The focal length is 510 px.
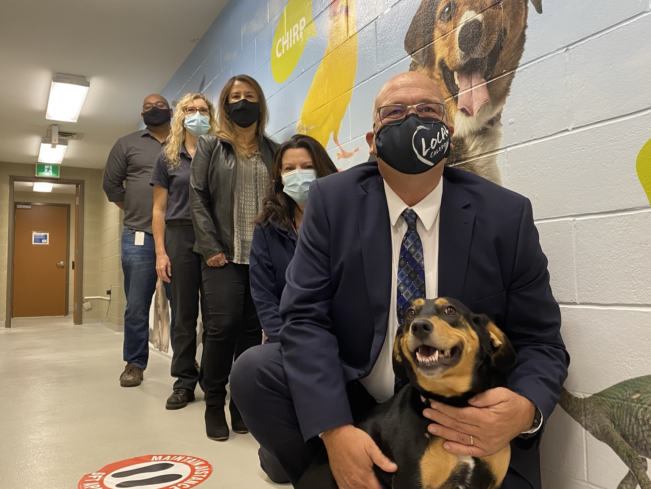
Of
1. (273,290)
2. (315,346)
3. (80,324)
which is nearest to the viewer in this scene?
(315,346)

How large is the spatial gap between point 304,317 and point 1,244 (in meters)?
8.92

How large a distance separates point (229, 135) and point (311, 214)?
129 cm

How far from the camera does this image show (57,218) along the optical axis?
11.3 meters

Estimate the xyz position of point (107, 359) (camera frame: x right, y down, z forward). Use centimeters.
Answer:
(-187, 98, 437)

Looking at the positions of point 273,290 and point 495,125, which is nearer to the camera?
point 495,125

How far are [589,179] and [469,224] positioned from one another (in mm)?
365

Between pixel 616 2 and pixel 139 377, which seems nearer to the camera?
pixel 616 2

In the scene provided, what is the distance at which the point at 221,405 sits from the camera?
7.11ft

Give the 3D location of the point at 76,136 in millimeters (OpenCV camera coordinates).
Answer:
(-3395, -1466, 6949)

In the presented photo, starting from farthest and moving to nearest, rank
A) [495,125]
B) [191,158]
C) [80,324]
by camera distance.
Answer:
[80,324], [191,158], [495,125]

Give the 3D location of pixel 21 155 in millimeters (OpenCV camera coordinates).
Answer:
(-4751, -1392, 7963)

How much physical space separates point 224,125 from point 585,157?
65.2 inches

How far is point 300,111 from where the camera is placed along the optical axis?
8.55 ft

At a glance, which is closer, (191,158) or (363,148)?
(363,148)

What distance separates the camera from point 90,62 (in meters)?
4.64

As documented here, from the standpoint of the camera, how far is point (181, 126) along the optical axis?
2.83 metres

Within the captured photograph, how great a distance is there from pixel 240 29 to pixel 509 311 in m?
2.92

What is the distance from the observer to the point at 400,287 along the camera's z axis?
118 centimetres

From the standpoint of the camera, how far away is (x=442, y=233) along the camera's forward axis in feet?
3.84

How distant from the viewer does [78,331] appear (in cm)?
702

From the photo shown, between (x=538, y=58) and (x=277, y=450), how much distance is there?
4.06 ft

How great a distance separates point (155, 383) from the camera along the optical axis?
3.30m
